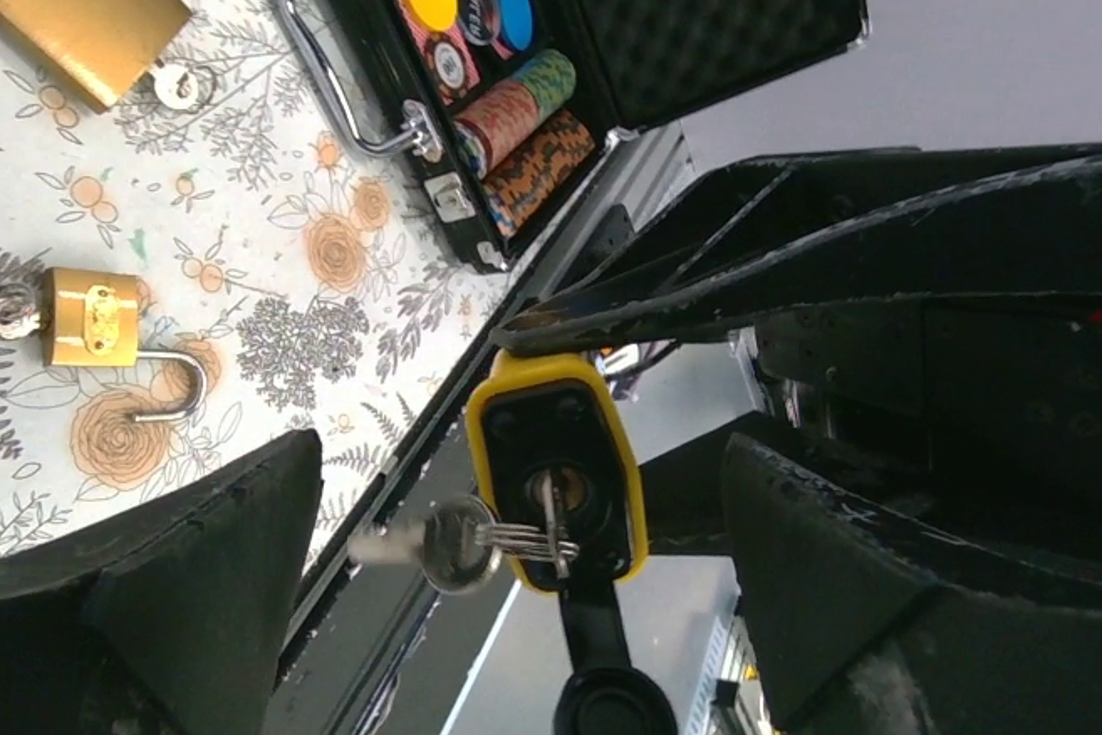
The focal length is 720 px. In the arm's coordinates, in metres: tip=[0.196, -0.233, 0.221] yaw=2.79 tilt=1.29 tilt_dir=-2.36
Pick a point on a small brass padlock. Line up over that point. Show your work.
Small brass padlock: at (84, 317)
Going straight down, the gripper lands at: (514, 445)
Gap right in the image ≈ -0.002 m
Gap up in the image ≈ 0.054 m
Image right, in the arm's axes = (cos(yaw), sin(yaw)) = (cos(2.79), sin(2.79)) = (-0.939, 0.344)
Image up, in the arm's axes = (-sin(yaw), cos(yaw)) = (-0.344, -0.939)
Move = gap right * image right + gap up * image up = -0.002 * (-0.939, 0.344) + 0.054 * (-0.344, -0.939) = (-0.017, -0.051) m
Target = tip + move = (0.196, -0.233) + (-0.017, -0.051) = (0.179, -0.284) m
Length of the move = sqrt((-0.017)^2 + (-0.051)^2) = 0.054 m
Lined up before moving (within 0.02 m)? 0.054 >= 0.02, so no
